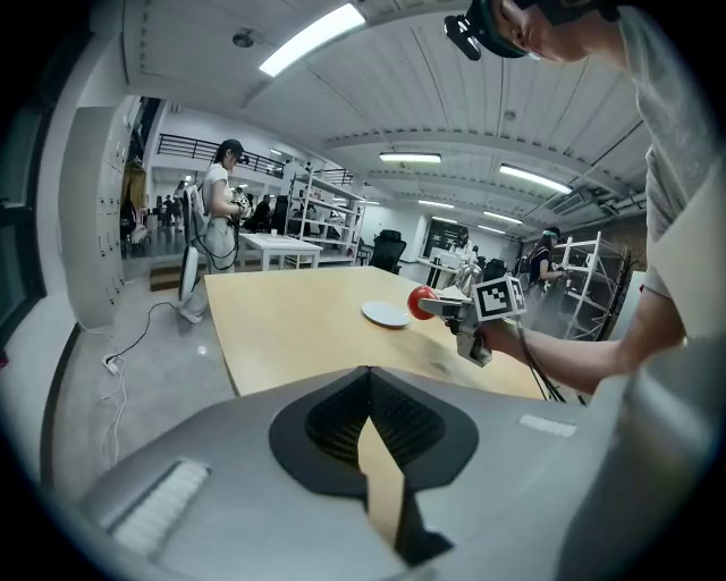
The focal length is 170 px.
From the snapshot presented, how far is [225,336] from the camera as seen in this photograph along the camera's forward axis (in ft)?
0.875

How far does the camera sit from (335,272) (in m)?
0.848

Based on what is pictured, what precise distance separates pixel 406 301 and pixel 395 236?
210.3 centimetres

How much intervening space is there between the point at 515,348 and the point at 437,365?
0.161 m

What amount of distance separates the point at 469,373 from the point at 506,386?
0.100 meters

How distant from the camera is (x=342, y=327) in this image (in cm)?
40.7

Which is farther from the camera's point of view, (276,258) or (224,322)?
(276,258)

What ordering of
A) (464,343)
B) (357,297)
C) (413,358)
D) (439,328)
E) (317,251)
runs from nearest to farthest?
(464,343) → (413,358) → (439,328) → (357,297) → (317,251)

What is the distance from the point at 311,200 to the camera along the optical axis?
2952mm

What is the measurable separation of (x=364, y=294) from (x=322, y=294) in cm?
16.7

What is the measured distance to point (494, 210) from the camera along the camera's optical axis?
13.844 ft

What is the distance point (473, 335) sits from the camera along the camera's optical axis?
0.892 feet

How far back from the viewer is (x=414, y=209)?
193.57 inches

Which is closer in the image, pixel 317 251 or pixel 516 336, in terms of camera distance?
pixel 516 336

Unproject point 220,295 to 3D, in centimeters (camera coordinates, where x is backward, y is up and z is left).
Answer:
(-38.9, -3.1, 39.8)

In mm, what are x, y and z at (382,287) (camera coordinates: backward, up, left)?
(-786, -15, -83)

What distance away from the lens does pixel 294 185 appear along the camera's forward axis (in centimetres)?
312.5

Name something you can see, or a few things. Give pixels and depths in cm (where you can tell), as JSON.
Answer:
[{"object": "plate", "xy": [386, 313], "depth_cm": 51.5}, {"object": "apple", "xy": [415, 301], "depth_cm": 37.6}, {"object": "person", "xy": [217, 221]}]
